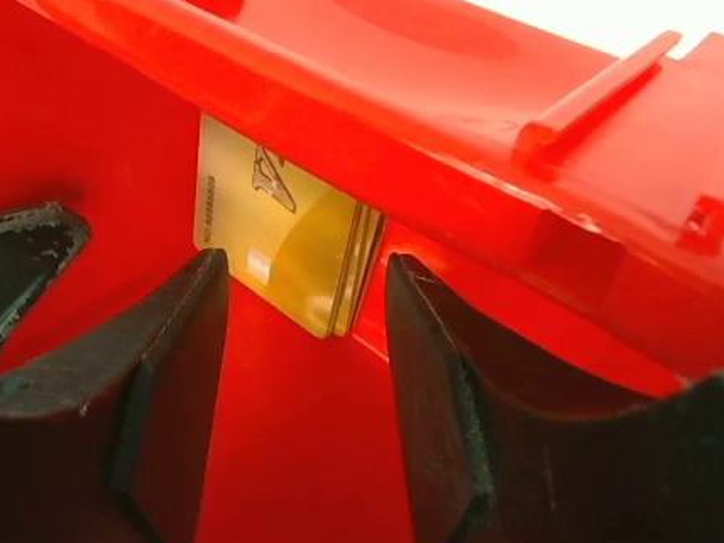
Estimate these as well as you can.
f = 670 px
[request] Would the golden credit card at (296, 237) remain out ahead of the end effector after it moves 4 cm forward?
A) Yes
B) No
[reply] B
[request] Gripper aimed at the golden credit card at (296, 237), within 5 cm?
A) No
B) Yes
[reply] B
